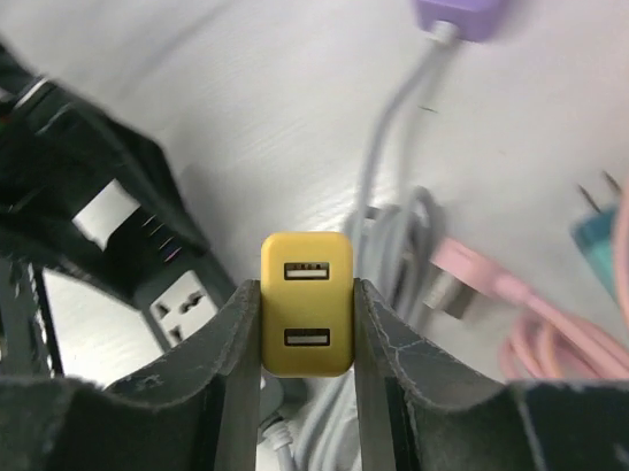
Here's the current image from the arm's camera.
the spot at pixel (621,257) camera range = 21.2 centimetres.
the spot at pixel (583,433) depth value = 3.2 centimetres.
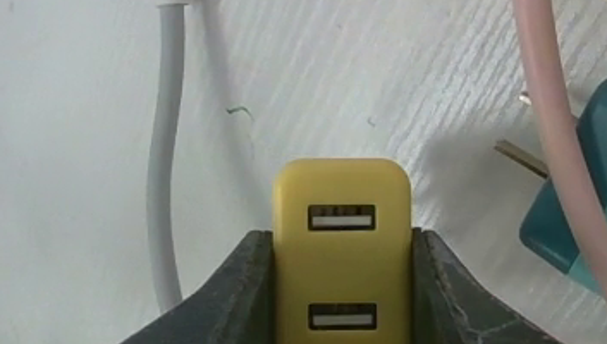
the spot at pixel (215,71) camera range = 23.7 centimetres.
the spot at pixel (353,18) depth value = 20.2 centimetres.
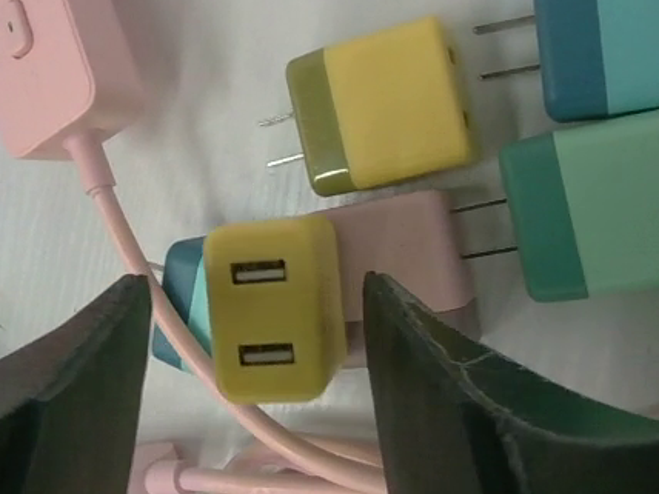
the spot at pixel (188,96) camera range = 22.9 centimetres.
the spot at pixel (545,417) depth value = 7.4 centimetres.
